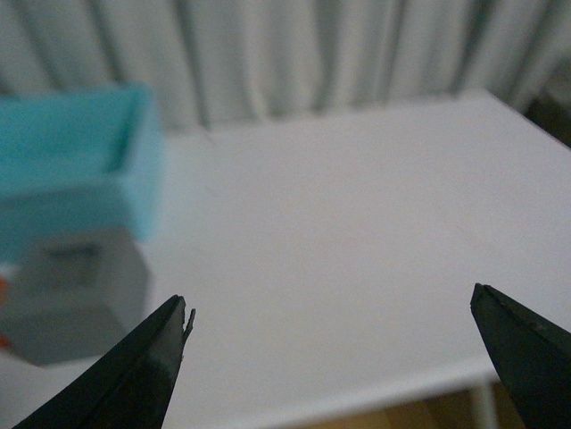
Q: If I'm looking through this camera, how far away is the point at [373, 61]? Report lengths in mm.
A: Looks like 582 mm.
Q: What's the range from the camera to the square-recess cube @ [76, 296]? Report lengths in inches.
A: That's 11.6 in.
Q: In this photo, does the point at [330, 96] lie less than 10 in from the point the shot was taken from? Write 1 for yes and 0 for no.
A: 0
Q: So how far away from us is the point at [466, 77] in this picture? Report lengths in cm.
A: About 63.7 cm from the camera.
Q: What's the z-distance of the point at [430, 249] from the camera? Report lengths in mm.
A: 428 mm.
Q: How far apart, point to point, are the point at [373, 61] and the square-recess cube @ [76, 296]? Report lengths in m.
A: 0.538 m
